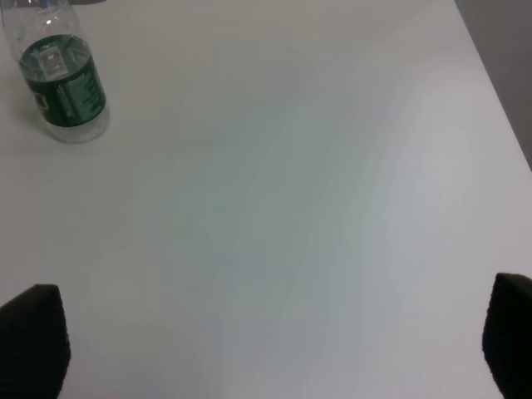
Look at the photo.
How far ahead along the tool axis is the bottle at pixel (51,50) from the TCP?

28.5 cm

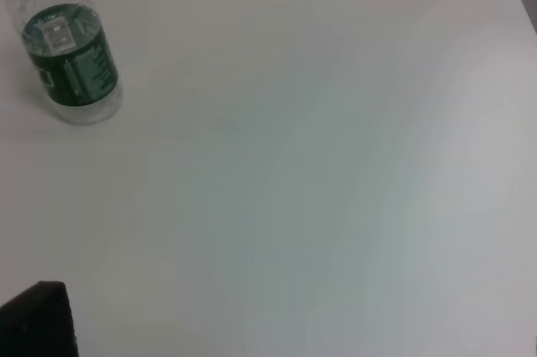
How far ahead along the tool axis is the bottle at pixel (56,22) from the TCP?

28.5 cm

